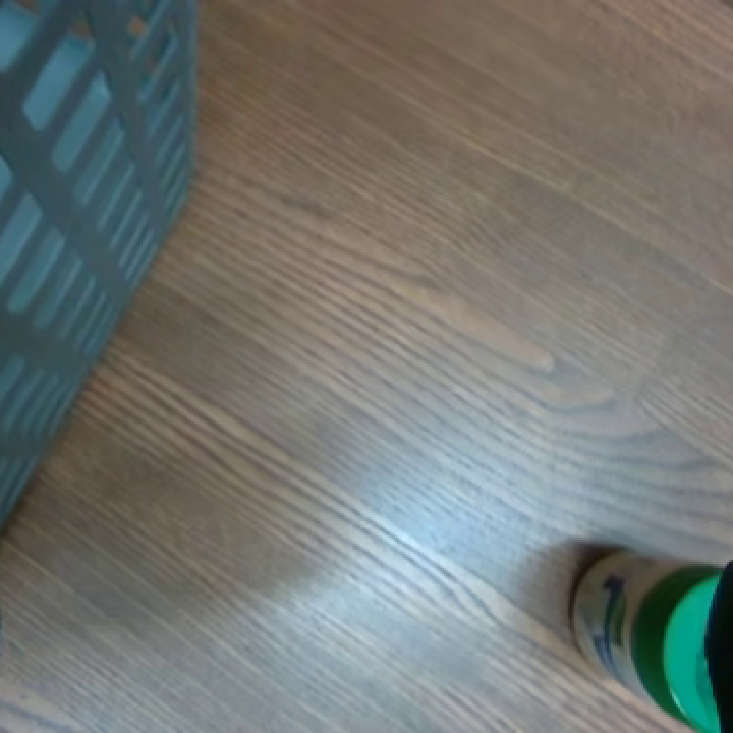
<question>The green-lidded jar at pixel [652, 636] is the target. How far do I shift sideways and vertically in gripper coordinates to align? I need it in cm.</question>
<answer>right by 13.2, down by 13.8</answer>
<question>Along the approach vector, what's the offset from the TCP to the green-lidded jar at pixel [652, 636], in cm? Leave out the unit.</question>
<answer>11.7</answer>
